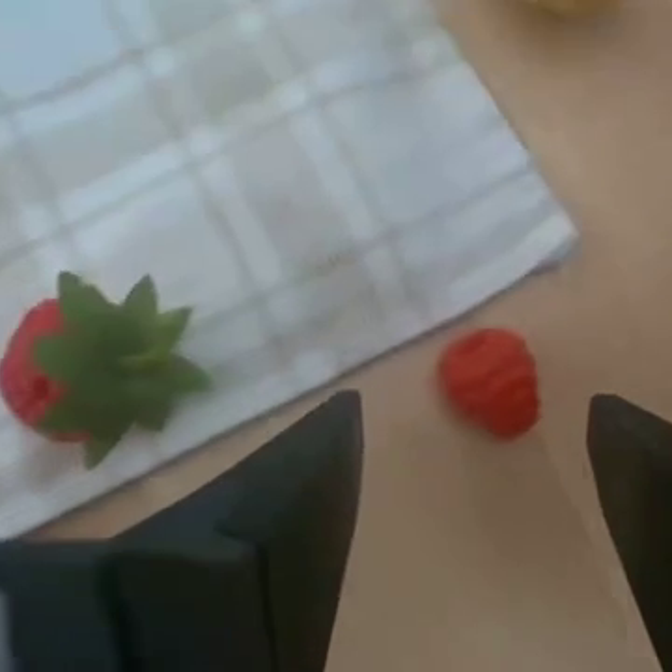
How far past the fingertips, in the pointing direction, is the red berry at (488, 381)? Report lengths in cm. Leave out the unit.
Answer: 3.6
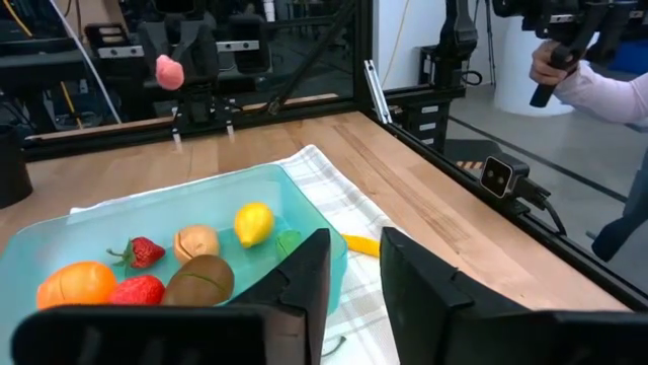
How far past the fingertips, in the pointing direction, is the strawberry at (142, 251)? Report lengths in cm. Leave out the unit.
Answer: 19.0
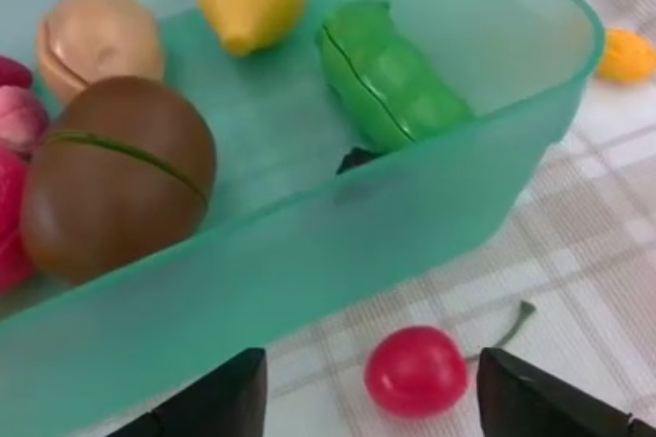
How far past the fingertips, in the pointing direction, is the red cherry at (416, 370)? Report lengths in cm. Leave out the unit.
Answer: 1.9
